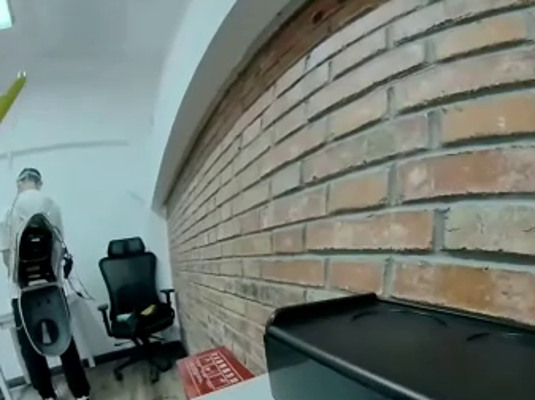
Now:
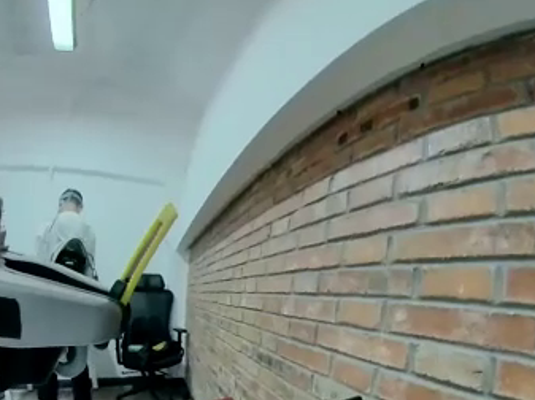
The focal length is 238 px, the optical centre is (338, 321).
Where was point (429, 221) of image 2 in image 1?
[440, 59]
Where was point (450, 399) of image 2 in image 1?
[504, 277]
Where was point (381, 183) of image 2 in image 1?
[371, 39]
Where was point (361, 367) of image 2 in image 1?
[367, 262]
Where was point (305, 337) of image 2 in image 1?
[291, 246]
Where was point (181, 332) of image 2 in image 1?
[169, 292]
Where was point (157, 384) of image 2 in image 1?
[154, 351]
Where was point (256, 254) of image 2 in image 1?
[228, 175]
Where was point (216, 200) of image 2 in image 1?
[181, 133]
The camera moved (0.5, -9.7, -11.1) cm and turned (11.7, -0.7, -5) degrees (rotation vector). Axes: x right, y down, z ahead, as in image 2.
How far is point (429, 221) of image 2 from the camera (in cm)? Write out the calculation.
Match in image 1: (440, 59)
Lens distortion: too large to triangulate
Depth by eye: about 34.4 cm
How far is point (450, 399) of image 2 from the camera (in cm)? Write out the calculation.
Match in image 1: (504, 277)
Lens distortion: too large to triangulate
Depth by eye: about 31.4 cm
